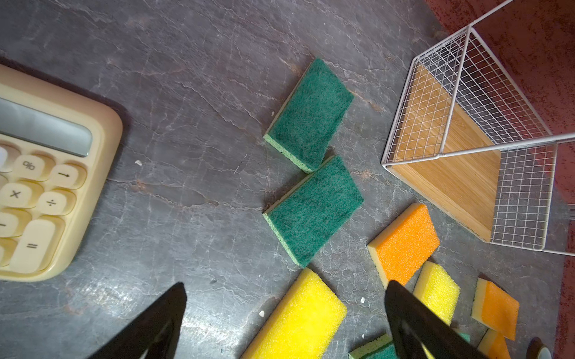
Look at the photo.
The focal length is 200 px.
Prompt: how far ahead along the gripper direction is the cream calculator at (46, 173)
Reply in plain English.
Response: The gripper's remaining advance to be level with the cream calculator at (46, 173) is 2.8 inches.

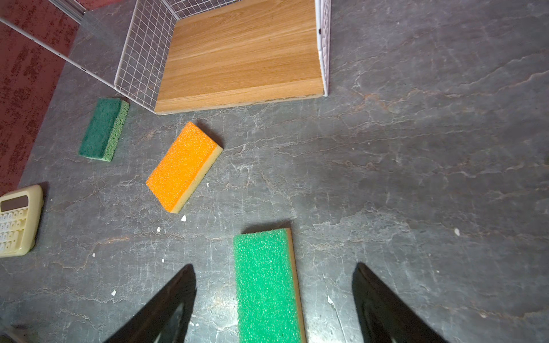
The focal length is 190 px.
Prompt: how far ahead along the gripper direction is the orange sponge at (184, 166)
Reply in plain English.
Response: The gripper's remaining advance to be level with the orange sponge at (184, 166) is 7.6 inches.

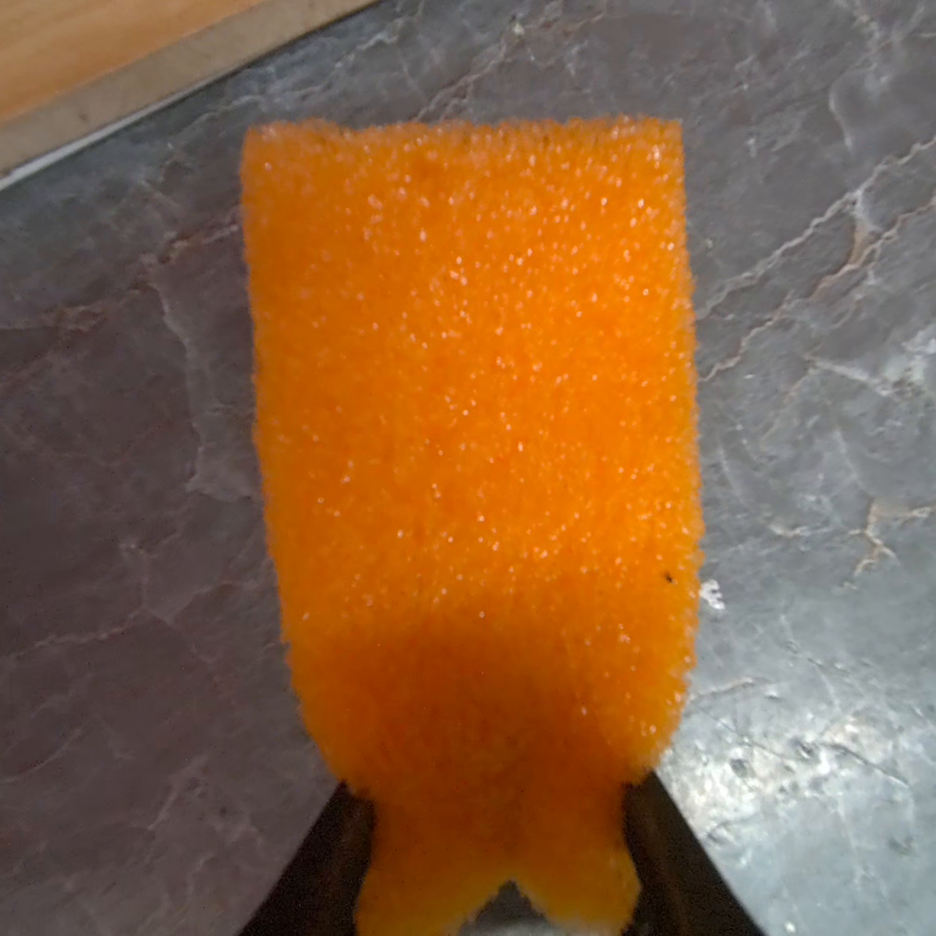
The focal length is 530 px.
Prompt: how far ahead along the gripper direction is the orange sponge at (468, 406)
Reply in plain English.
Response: The gripper's remaining advance to be level with the orange sponge at (468, 406) is 0.7 inches.

